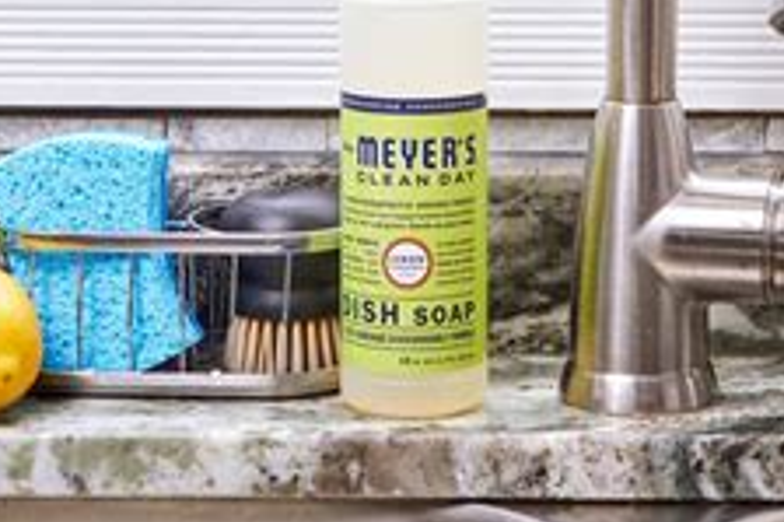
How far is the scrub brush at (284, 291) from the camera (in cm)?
122.0
